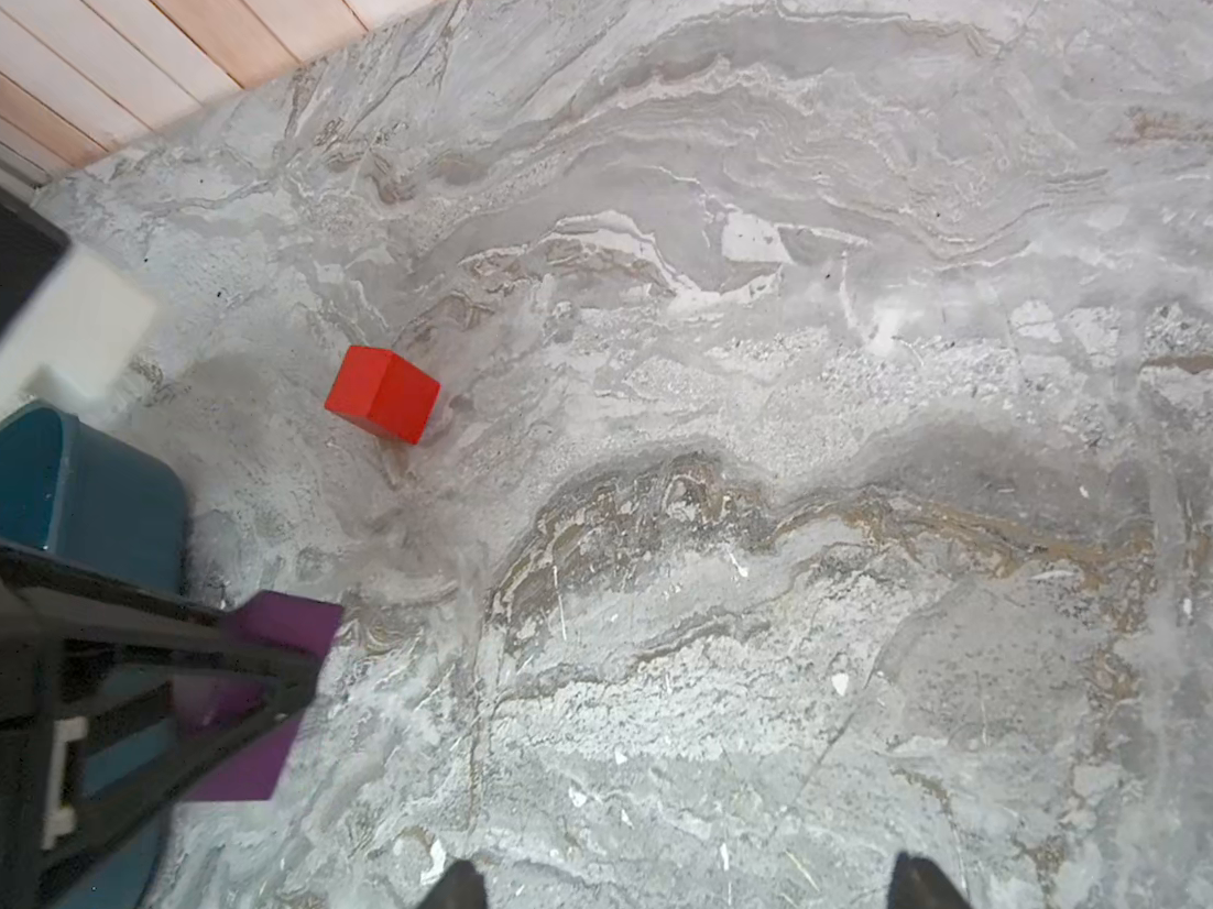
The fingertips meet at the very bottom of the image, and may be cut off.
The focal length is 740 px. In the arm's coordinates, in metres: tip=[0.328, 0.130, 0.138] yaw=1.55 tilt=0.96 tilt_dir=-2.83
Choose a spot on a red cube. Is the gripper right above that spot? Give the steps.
Red cube: at (382, 393)
Where the gripper would land: (900, 870)
Gap right in the image ≈ -0.194 m
Gap up in the image ≈ 0.167 m
Image right, in the arm's axes = (cos(yaw), sin(yaw)) = (cos(1.55), sin(1.55)) = (0.021, 1.000)
Image up, in the arm's axes = (-sin(yaw), cos(yaw)) = (-1.000, 0.021)
Move = gap right * image right + gap up * image up = -0.194 * (0.021, 1.000) + 0.167 * (-1.000, 0.021) = (-0.171, -0.190) m
Goal = tip + move = (0.328, 0.130) + (-0.171, -0.190) = (0.157, -0.060) m
Distance to move = sqrt((-0.171)^2 + (-0.190)^2) = 0.256 m
Lined up (within 0.02 m)? 0.256 >= 0.02, so no
